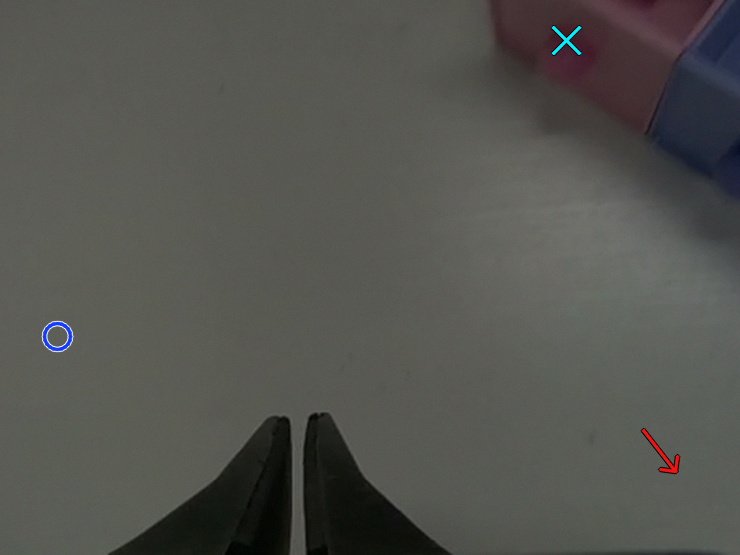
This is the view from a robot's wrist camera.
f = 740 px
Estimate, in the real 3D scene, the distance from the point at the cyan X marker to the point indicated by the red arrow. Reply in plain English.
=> The distance separating the point at the cyan X marker and the point indicated by the red arrow is roughly 6.5 inches.
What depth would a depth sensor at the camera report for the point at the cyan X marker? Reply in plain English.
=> The point at the cyan X marker lies at roughly 11.0 inches from the camera.
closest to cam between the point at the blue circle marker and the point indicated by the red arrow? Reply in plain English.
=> Between the point indicated by the red arrow and the point at the blue circle marker, the nearer to the camera turns out to be the point indicated by the red arrow.
